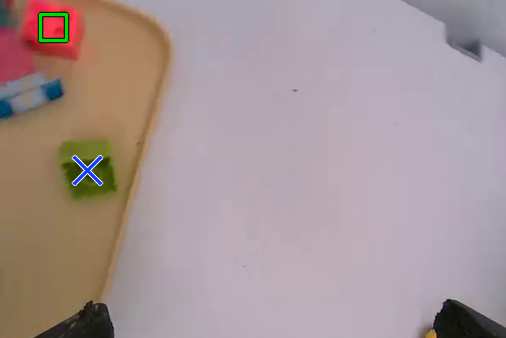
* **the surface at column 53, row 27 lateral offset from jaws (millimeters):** left 158
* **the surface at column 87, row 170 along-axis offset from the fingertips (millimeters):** 139
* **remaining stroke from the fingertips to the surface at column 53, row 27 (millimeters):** 200
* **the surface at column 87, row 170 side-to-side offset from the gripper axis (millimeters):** left 124
